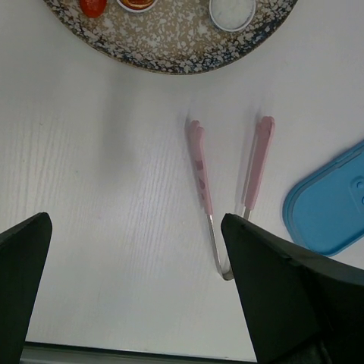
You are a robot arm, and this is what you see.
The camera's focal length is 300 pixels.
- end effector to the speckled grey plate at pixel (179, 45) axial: 20.2 cm
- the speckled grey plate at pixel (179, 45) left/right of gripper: Right
